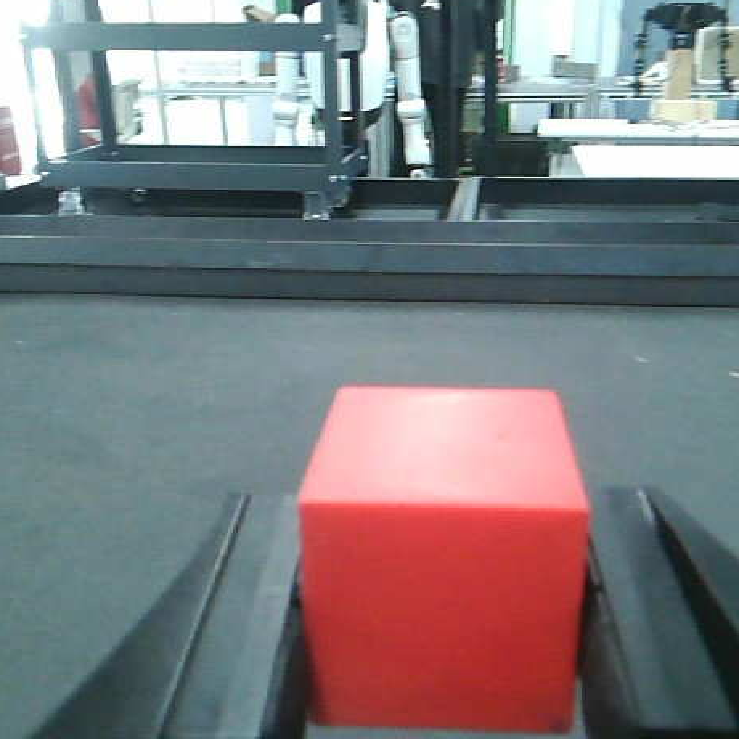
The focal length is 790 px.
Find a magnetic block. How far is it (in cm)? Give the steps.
Location: (442, 502)
Endpoints: (302, 554), (585, 562)
Size in pixels = sqrt((585 - 302)^2 + (562 - 554)^2) = 283 px
Actual size ≈ 3.2 cm
Distance from the camera = focal length * actual size / size in pixels = 790 * 3.2 / 283 = 8.9 cm
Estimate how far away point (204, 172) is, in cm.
169.0
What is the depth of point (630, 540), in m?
0.097
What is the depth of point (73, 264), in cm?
105.4
